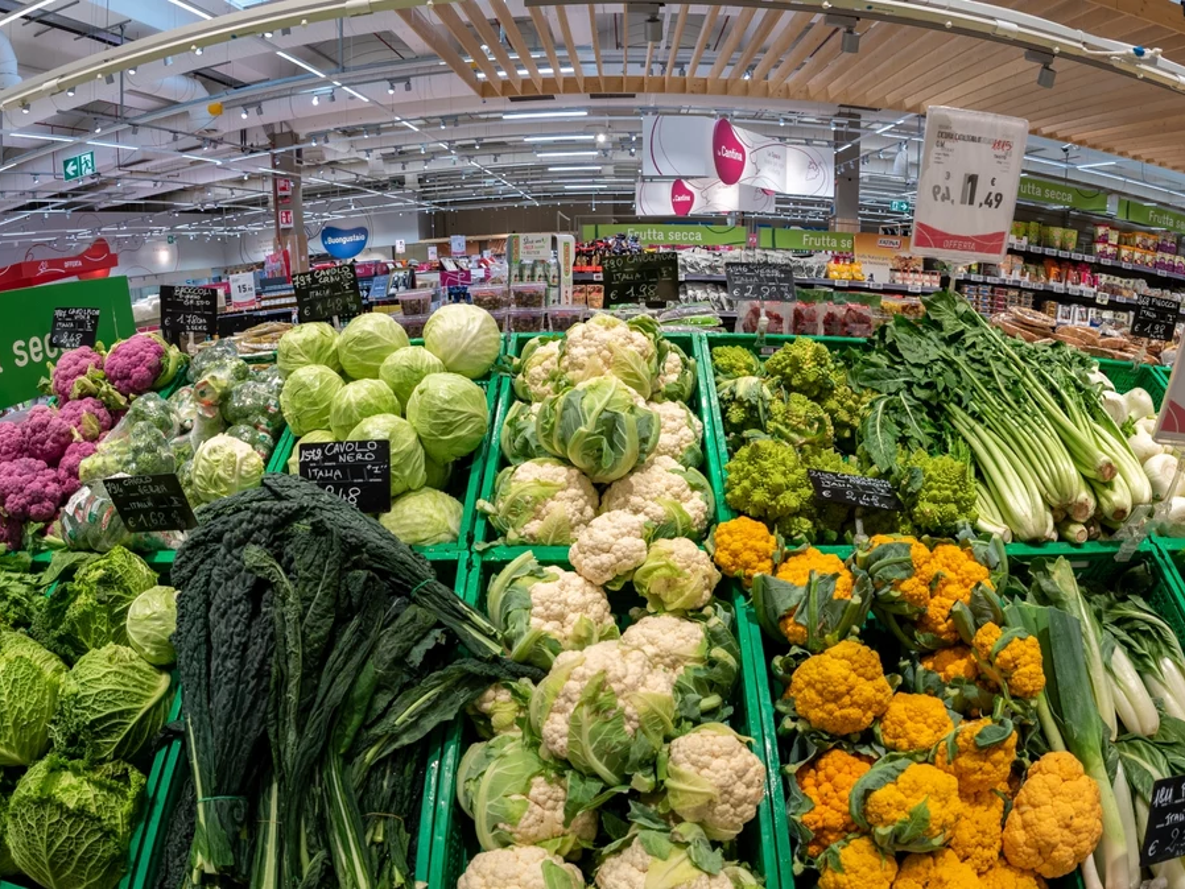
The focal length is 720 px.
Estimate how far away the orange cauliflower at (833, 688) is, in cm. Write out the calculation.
Endpoints: (797, 713), (883, 670)
Actual size ≈ 20.4 cm
Apparent size = sqrt((883 - 797)^2 + (713 - 670)^2) = 96 px
Distance = focal length * actual size / apparent size = 720 * 20.4 / 96 = 153.0 cm
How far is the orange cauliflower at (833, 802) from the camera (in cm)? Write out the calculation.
Endpoints: (836, 748), (815, 856)
Actual size ≈ 22.4 cm
Apparent size = sqrt((836 - 815)^2 + (856 - 748)^2) = 110 px
Distance = focal length * actual size / apparent size = 720 * 22.4 / 110 = 146.6 cm
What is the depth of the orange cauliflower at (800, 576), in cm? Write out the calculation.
Endpoints: (781, 629), (851, 573)
Actual size ≈ 21.4 cm
Apparent size = sqrt((851 - 781)^2 + (629 - 573)^2) = 90 px
Distance = focal length * actual size / apparent size = 720 * 21.4 / 90 = 171.2 cm
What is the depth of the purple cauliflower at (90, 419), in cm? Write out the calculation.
Endpoints: (63, 404), (99, 440)
Actual size ≈ 16.1 cm
Apparent size = sqrt((99 - 63)^2 + (440 - 404)^2) = 51 px
Distance = focal length * actual size / apparent size = 720 * 16.1 / 51 = 227.3 cm
